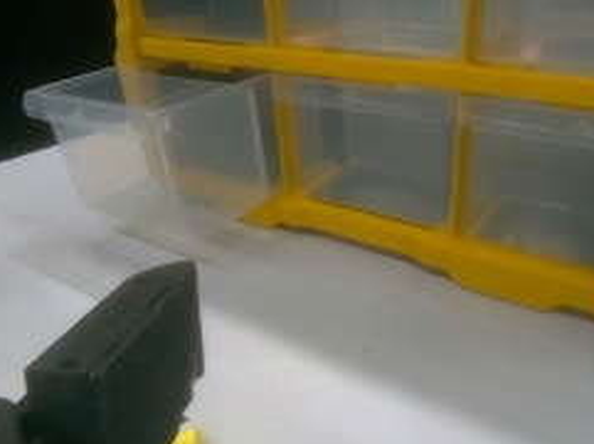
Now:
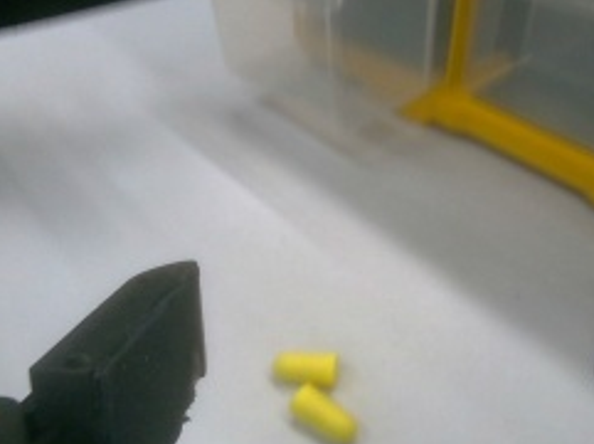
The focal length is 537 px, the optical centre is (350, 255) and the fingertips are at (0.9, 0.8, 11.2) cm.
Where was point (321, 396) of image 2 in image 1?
out of view
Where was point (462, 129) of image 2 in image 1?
[304, 225]
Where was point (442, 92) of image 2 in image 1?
[281, 197]
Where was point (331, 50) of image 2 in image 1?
[168, 170]
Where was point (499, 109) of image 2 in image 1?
[329, 203]
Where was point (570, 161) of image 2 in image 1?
[396, 234]
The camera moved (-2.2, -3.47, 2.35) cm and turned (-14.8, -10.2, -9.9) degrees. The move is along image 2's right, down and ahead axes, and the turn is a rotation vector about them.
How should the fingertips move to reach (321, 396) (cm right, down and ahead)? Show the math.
Same point in image 1: out of view, so can't triangulate
Depth by eye ≈ 19.0 cm
Right of the camera = (x - centre x) * depth / focal length = (321 - 350) * 19.0 / 537 = -1.0 cm
Down from the camera = (y - centre y) * depth / focal length = (396 - 255) * 19.0 / 537 = 5.0 cm
Offset = (right, down, depth) - fingertips = (-1.0, 5.0, 19.0) - (0.9, 0.8, 11.2) = (-1.9, 4.2, 7.8) cm
Between the fingers? no
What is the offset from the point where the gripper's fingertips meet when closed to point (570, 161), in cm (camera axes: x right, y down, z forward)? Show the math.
Same point in image 1: (396, 234)
Lens distortion: small
Without the rotation = (396, 234) rotated by (14.8, 10.2, 9.9) degrees = (515, 105)
Disparity in y = 105 - 161 = -56 px
Pixels from centre = 105 - 255 = -150 px
Depth = (focal length * move down - pixels from centre * move ahead) / disparity = (537 * (-3.47) - (-150) * 2.35) / (-56) = (-1863.39 - (-352.5)) / (-56) = -1510.89 / (-56) = 27.0 cm
Right of the camera ≈ 11.2 cm
Down from the camera ≈ -4.8 cm
Offset = (right, down, depth) - fingertips = (11.2, -4.8, 27.0) - (0.9, 0.8, 11.2) = (10.3, -5.6, 15.8) cm
Between the fingers? no
